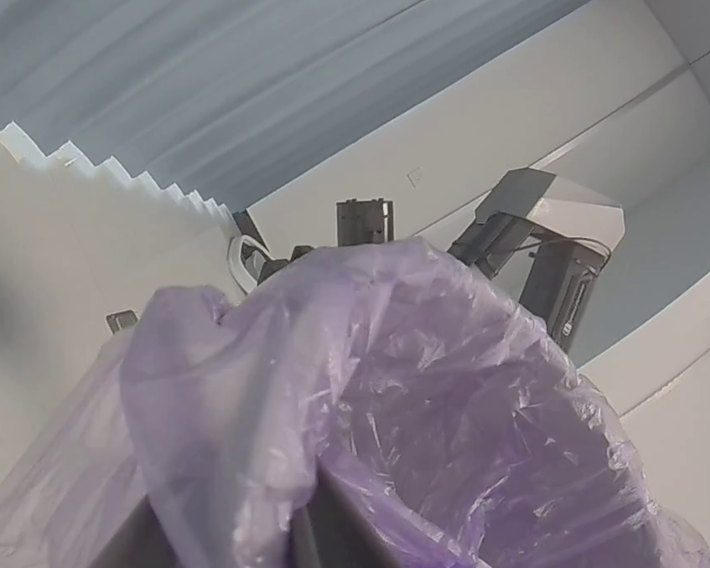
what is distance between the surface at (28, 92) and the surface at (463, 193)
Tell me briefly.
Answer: The distance separating the surface at (28, 92) and the surface at (463, 193) is roughly 213.7 cm.
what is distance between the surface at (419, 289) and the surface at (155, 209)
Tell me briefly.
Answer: The distance separating the surface at (419, 289) and the surface at (155, 209) is roughly 134.6 cm.
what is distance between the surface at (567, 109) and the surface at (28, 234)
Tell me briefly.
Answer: The distance separating the surface at (567, 109) and the surface at (28, 234) is roughly 261.1 cm.
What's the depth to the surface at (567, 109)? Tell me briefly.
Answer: The camera sees the surface at (567, 109) at a depth of 230.5 cm.
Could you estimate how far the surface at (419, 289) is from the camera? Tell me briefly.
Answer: Relative to the camera, the surface at (419, 289) sits at a depth of 15.0 cm.
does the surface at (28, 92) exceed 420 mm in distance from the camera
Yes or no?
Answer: Yes.
